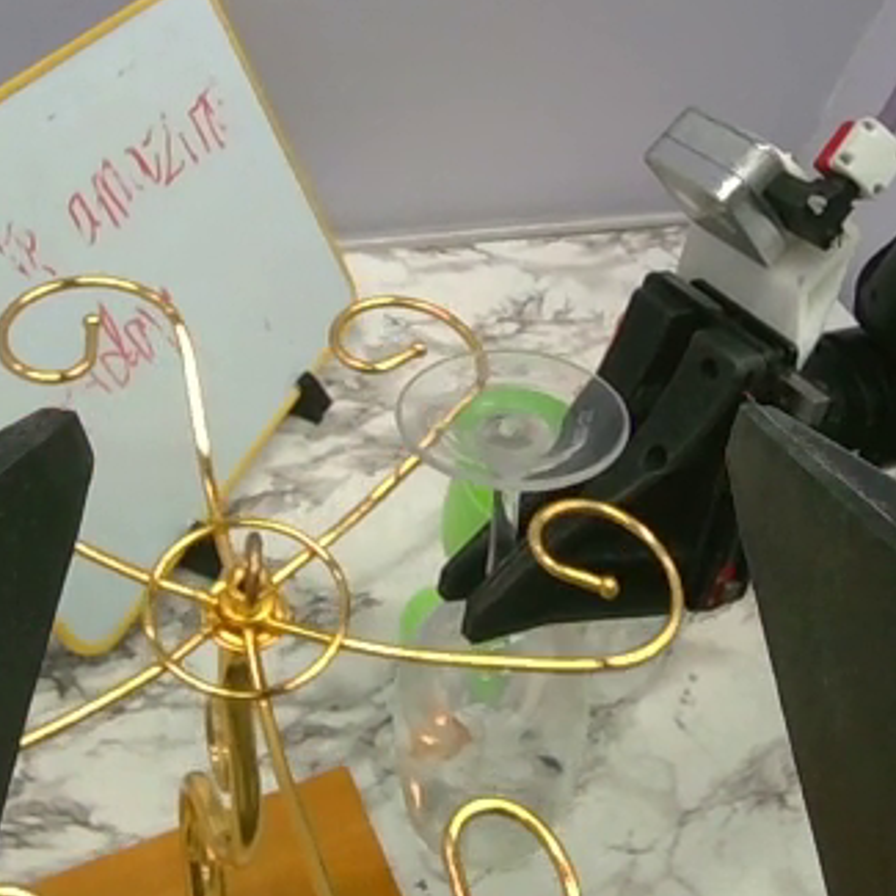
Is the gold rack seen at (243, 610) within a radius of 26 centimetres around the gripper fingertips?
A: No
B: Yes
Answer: B
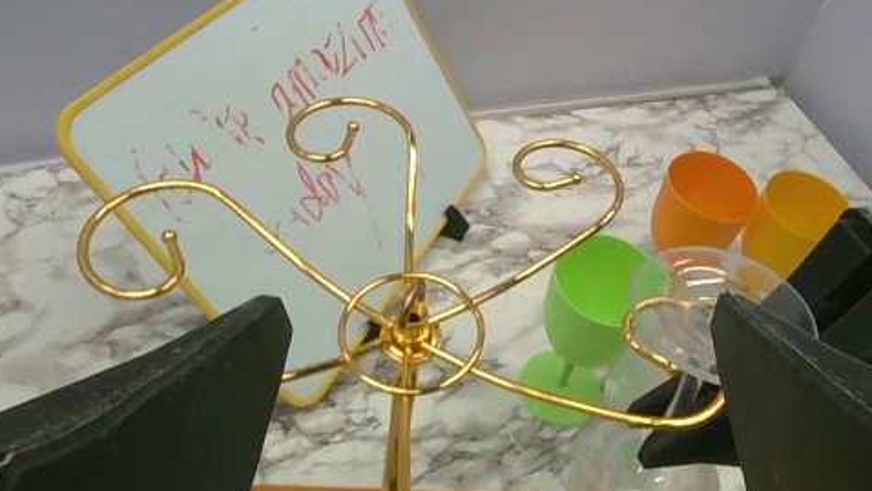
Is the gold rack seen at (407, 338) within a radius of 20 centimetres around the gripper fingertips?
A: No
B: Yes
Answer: B
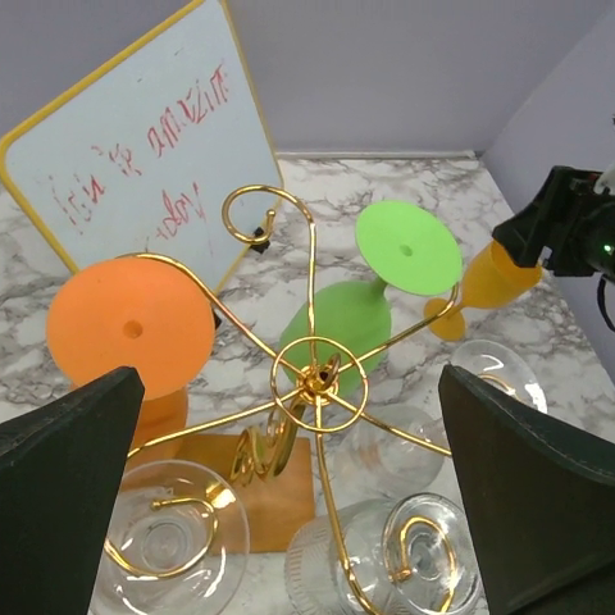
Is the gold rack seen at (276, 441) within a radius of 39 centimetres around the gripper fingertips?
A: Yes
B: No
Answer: A
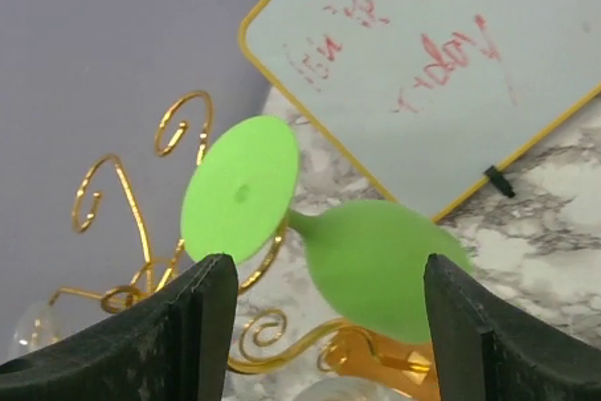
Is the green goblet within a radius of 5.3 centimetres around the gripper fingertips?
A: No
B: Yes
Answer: A
